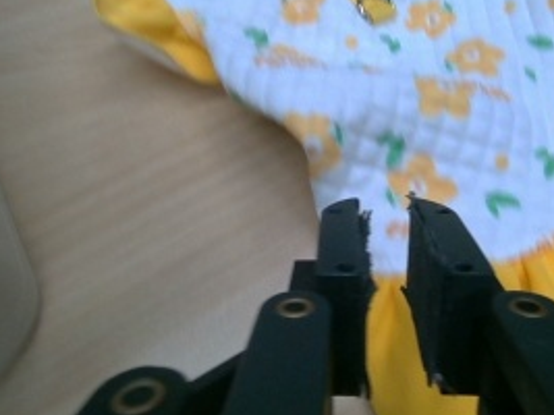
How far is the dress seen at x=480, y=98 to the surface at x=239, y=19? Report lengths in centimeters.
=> ~12.5 cm
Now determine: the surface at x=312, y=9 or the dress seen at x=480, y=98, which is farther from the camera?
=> the surface at x=312, y=9
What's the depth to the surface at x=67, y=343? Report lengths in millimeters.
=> ~174 mm
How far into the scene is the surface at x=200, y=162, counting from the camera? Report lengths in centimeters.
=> ~21.4 cm
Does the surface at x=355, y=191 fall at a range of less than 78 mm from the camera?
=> no
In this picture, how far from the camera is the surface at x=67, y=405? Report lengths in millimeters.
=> ~163 mm
